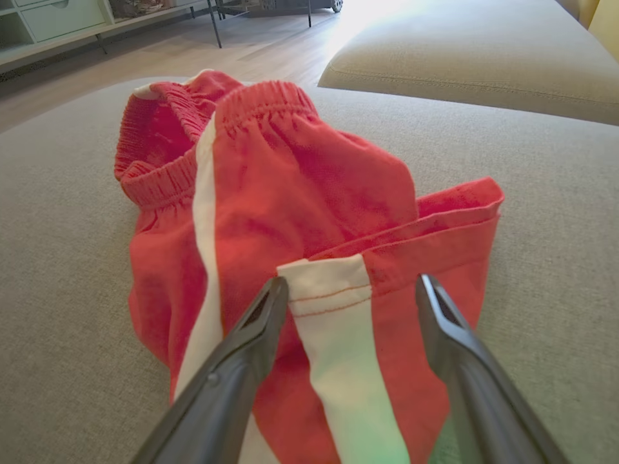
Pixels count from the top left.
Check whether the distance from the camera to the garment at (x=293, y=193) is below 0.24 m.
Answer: yes
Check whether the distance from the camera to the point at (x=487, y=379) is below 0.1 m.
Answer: yes
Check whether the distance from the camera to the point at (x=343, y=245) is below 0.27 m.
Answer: yes
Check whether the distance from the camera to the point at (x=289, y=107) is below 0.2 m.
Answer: yes
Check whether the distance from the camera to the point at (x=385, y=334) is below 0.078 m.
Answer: no
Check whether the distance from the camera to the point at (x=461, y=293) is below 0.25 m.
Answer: yes
